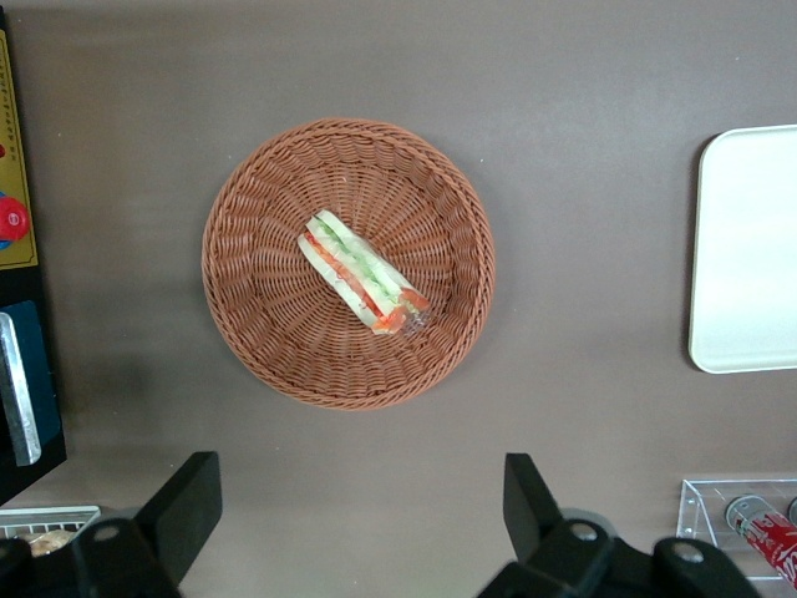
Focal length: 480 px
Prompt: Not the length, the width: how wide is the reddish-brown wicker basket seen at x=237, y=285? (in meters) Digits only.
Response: 0.293

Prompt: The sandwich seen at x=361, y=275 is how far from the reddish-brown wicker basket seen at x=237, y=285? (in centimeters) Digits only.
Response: 16.1

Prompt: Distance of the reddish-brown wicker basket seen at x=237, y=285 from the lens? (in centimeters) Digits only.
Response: 51.4

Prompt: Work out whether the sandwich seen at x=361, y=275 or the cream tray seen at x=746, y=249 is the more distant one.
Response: cream tray

